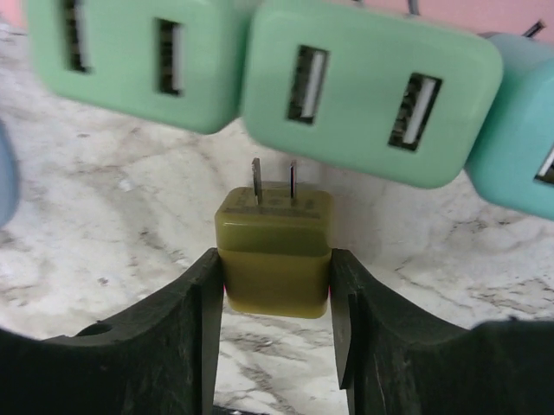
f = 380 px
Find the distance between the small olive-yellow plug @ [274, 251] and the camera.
13.0 centimeters
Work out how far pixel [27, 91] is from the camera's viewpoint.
16.3 centimeters
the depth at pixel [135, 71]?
6.7 centimeters
